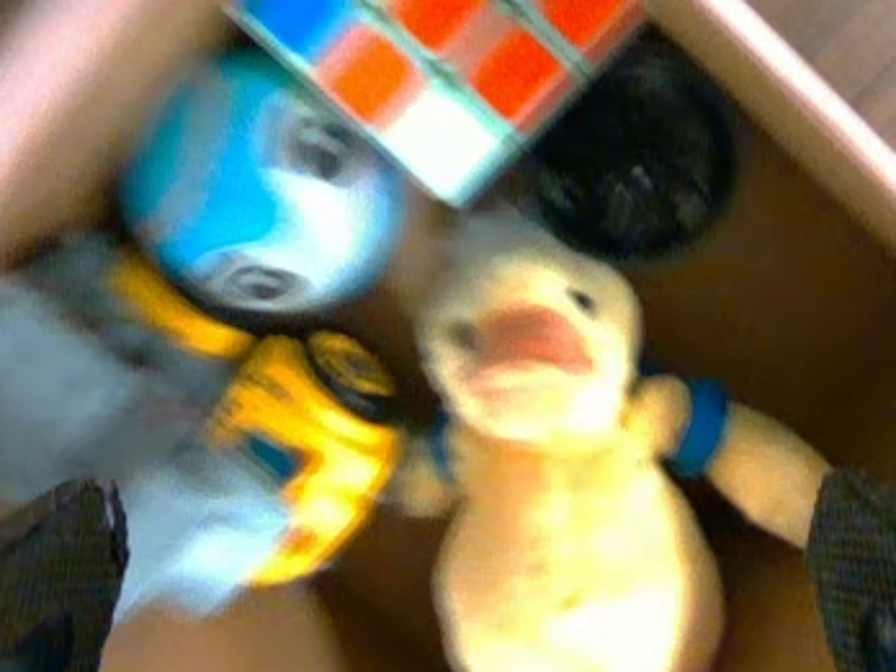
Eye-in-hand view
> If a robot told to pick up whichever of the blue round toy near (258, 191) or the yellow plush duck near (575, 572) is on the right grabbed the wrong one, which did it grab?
The blue round toy.
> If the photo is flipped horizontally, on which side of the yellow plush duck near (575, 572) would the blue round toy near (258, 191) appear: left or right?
Right.
